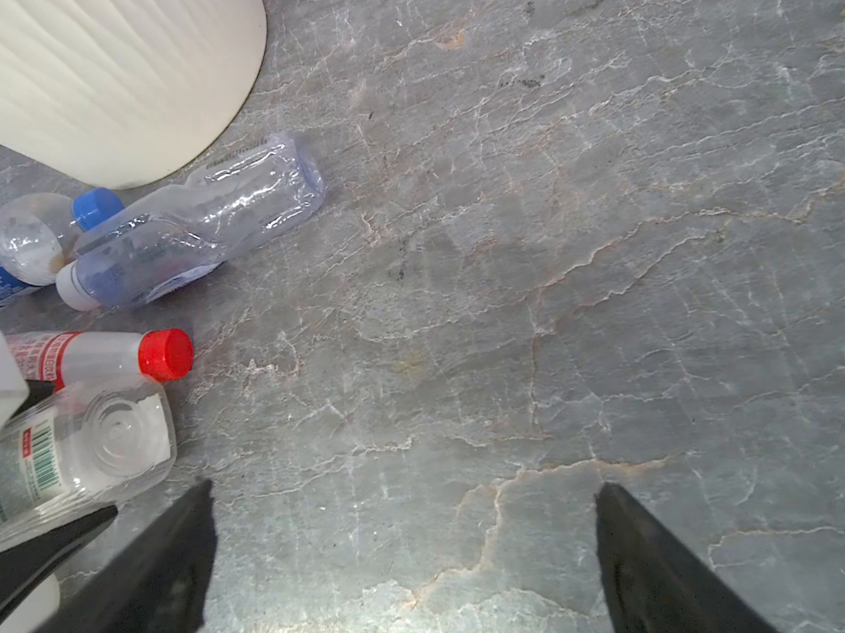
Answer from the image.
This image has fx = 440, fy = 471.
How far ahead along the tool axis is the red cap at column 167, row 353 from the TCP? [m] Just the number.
0.156
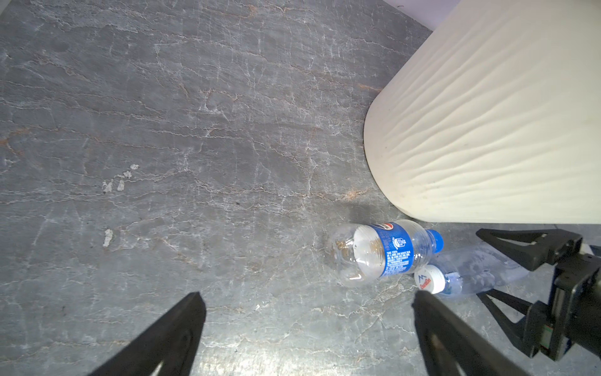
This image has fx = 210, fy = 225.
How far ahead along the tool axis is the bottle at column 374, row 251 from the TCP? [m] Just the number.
0.107
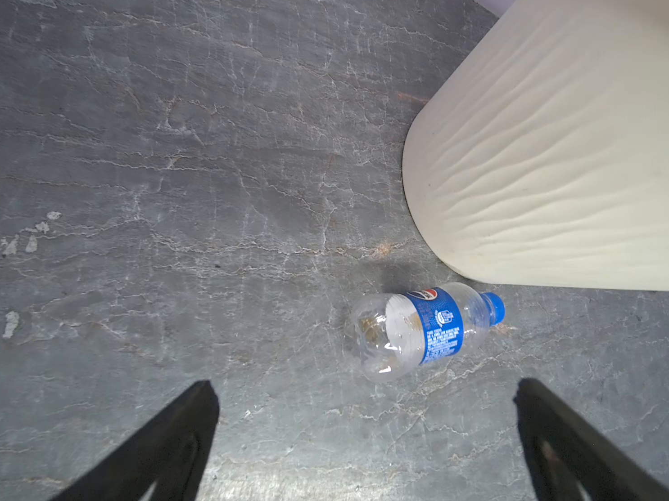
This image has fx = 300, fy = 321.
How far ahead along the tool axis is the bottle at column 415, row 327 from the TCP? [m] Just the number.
0.115
